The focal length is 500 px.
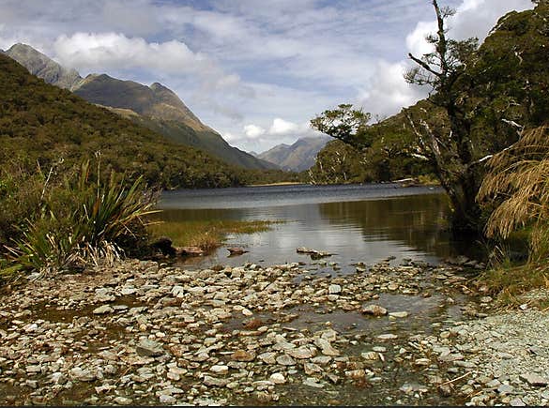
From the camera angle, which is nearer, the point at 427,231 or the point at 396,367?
the point at 396,367

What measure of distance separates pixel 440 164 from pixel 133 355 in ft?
51.1

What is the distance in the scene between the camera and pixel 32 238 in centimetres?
1401

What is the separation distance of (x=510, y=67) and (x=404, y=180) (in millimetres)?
5949

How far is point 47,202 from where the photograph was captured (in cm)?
1474

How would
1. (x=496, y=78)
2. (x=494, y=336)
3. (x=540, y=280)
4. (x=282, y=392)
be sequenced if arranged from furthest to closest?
(x=496, y=78) > (x=540, y=280) > (x=494, y=336) > (x=282, y=392)

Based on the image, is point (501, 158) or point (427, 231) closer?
point (501, 158)

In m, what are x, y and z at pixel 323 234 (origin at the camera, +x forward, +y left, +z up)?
(26.02, -2.44, -1.54)

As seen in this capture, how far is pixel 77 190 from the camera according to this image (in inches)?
606

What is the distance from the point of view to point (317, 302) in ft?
35.7

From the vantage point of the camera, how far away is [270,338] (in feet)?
26.7

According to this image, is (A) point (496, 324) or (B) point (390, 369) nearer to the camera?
(B) point (390, 369)

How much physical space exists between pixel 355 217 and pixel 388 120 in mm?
11164

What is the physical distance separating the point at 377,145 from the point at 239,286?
1278 centimetres

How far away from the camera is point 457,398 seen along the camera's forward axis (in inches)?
231

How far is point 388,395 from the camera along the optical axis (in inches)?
239

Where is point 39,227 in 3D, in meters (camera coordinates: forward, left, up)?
(14.20, 6.89, -0.69)

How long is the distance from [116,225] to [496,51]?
17.2 meters

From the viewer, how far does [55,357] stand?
7279 millimetres

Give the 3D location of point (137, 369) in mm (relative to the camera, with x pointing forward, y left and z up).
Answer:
(6862, 1877, -2242)

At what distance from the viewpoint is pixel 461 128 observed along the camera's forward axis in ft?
64.0

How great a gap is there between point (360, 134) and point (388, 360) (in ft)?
68.0

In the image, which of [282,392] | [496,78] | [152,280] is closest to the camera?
[282,392]
